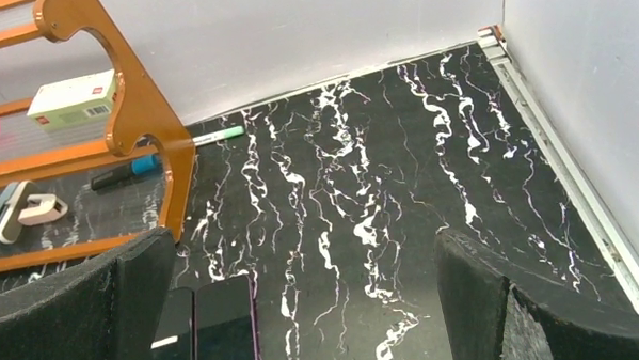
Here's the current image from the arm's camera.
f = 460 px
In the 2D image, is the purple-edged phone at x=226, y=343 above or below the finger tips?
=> The purple-edged phone at x=226, y=343 appears below the finger tips in the 2D image.
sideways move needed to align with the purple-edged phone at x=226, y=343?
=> Lining my fingers up with the purple-edged phone at x=226, y=343 takes a sideways move of 10.2 cm to the left.
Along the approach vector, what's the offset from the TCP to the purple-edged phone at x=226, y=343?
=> Measured along the approach axis, the fingertips are short of the purple-edged phone at x=226, y=343 by 11.4 cm.
